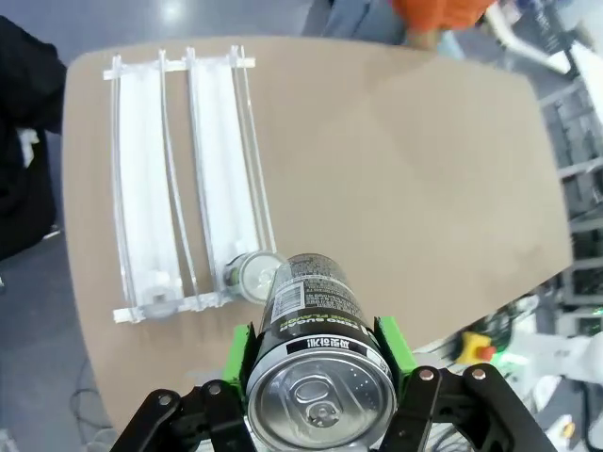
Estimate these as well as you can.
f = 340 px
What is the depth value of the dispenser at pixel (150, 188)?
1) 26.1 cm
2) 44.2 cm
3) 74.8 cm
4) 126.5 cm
2
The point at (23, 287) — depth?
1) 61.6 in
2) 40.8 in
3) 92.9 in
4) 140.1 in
2
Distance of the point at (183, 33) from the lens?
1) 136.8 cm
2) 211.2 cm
1
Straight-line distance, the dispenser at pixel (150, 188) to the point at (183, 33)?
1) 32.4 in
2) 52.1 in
2
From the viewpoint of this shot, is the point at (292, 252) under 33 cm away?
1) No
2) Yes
1
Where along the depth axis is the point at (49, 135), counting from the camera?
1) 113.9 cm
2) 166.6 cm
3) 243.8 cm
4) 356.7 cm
1
